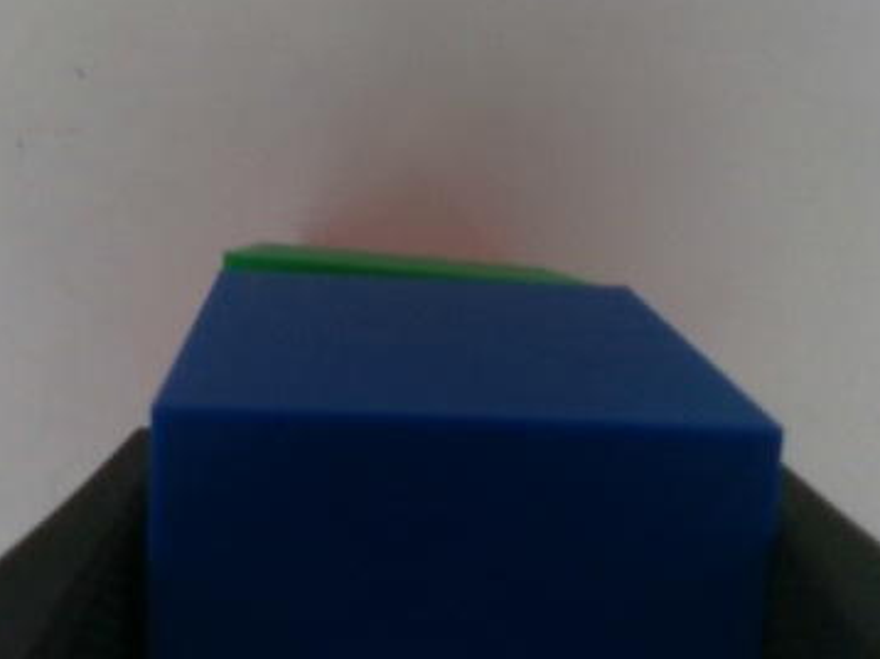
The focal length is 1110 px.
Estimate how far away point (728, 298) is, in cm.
24.4
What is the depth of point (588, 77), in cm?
24.2
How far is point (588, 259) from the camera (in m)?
0.241
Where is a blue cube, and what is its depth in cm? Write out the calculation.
Location: (463, 463)
Endpoints: (151, 464), (777, 464)
Size in pixels = 777 - 151 = 626 px
True size ≈ 5.5 cm
Distance = focal length * true size / size in pixels = 1110 * 5.5 / 626 = 9.8 cm
